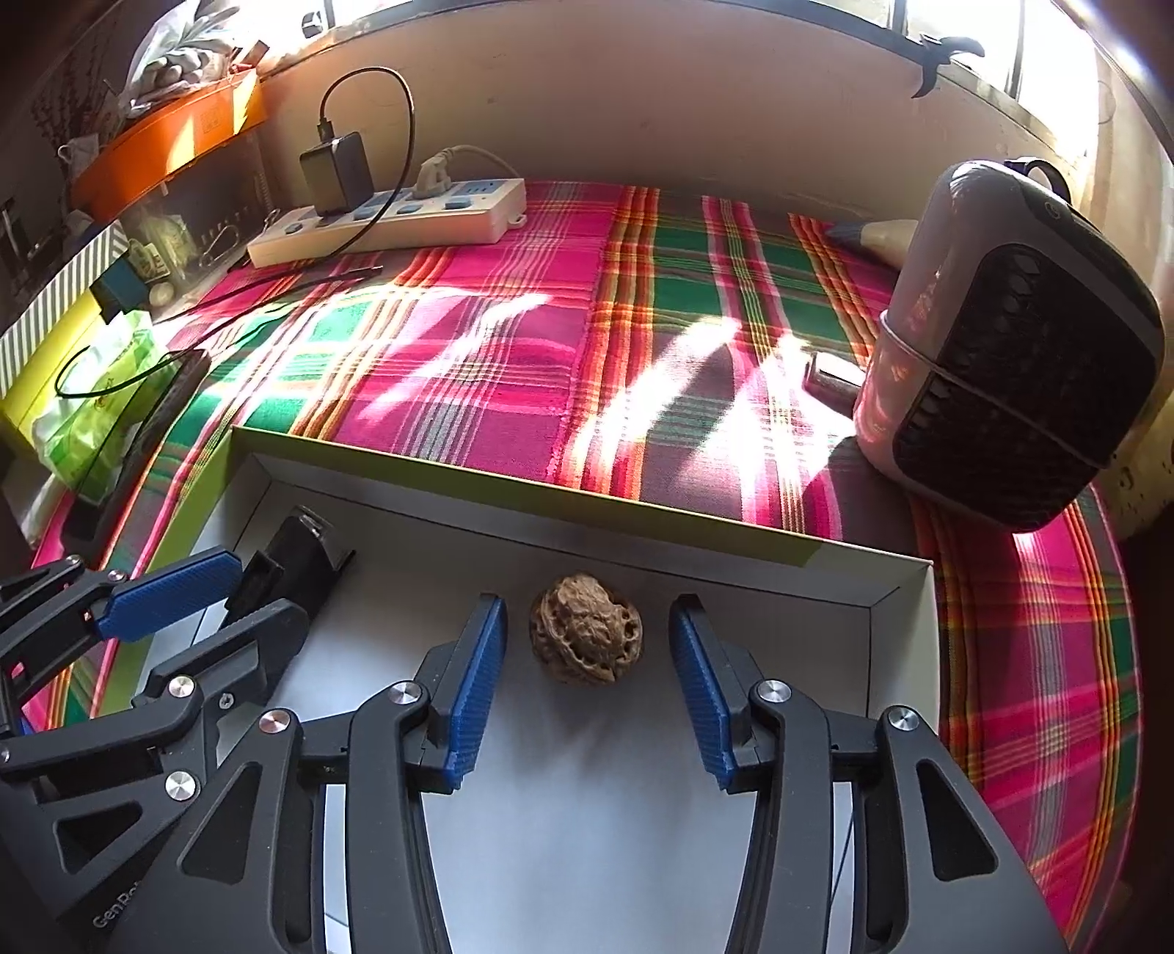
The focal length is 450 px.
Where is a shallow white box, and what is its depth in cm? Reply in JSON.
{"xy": [588, 544], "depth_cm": 12.9}
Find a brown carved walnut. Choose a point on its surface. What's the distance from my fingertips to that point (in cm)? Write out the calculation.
Where the fingertips would meet: pixel (587, 617), depth ≈ 12.9 cm
Brown carved walnut: pixel (585, 630), depth ≈ 10.1 cm
Ahead = object depth − fingertip depth = 10.1 − 12.9 = -2.8 cm
Right of the fingertips ≈ -0.1 cm
Down from the fingertips ≈ -0.5 cm
Straight-line distance = √(ahead² + right² + down²) = √((-2.8)² + (-0.1)² + (-0.5)²) = 2.8 cm
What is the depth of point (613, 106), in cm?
29.0
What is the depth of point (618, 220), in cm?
28.1
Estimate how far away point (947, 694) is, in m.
0.107
